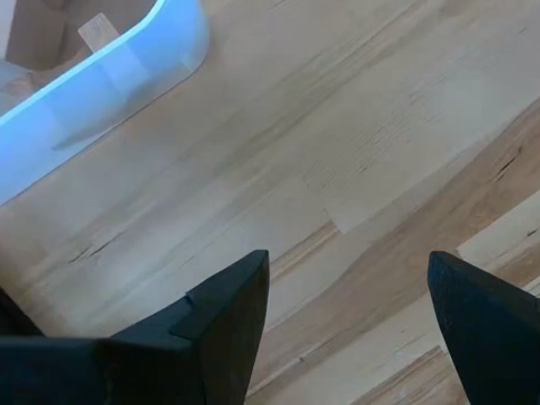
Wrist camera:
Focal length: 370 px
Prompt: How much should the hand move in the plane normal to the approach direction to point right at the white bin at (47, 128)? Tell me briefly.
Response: Go 12.1 centimetres left and 3.5 centimetres up.

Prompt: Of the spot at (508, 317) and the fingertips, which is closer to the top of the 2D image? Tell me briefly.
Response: The fingertips are closer to the top edge than the spot at (508, 317).

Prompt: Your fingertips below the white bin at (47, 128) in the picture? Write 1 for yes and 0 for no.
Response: 1.

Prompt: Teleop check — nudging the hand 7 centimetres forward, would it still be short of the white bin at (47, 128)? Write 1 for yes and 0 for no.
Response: 0

